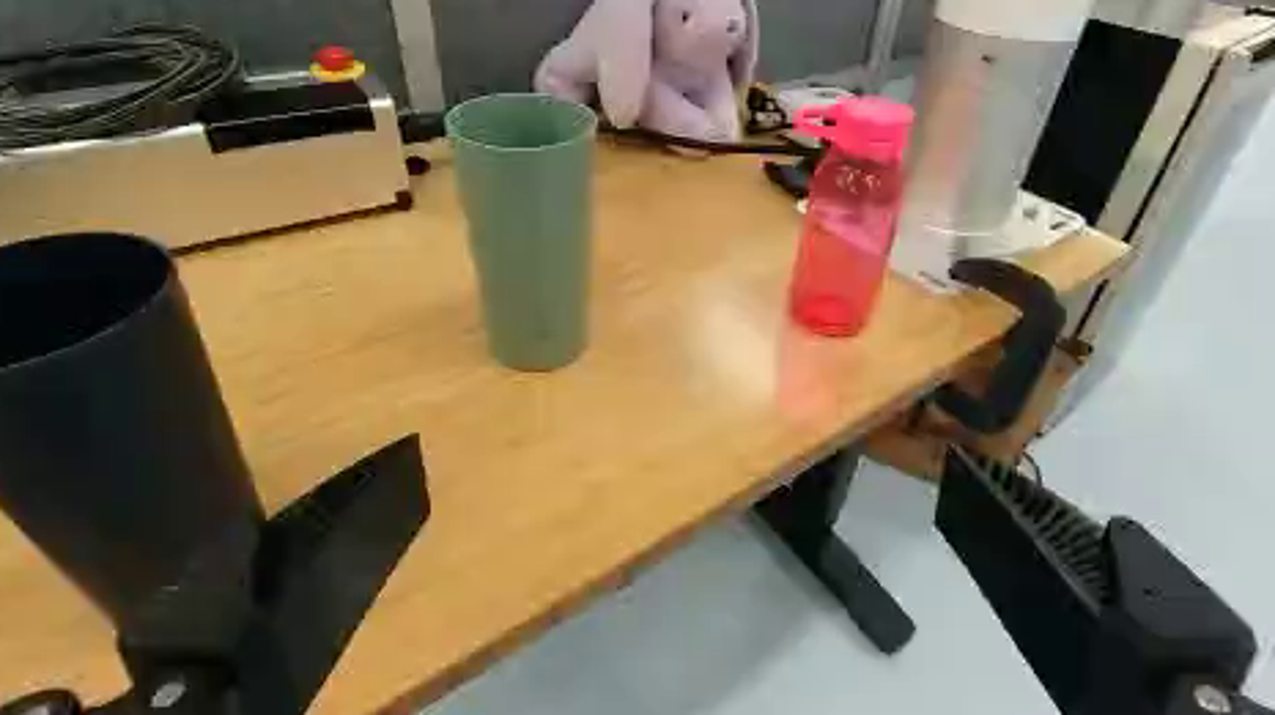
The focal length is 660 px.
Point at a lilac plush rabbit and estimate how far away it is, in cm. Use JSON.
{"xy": [670, 45], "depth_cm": 67.9}
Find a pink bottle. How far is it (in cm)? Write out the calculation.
Pixel: (845, 228)
Opposite edges: (846, 336), (853, 98)
Size in the image = sqrt((853 - 846)**2 + (336 - 98)**2) = 238 px
Physical size ~ 17.1 cm
Depth = focal length * physical size / size in the image = 660 * 17.1 / 238 = 47.4 cm
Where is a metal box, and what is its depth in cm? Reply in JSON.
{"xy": [141, 179], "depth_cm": 47.6}
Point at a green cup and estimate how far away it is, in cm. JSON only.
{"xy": [530, 228], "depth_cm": 37.4}
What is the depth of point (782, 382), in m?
0.454
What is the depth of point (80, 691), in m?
0.265
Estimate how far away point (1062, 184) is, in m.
1.184
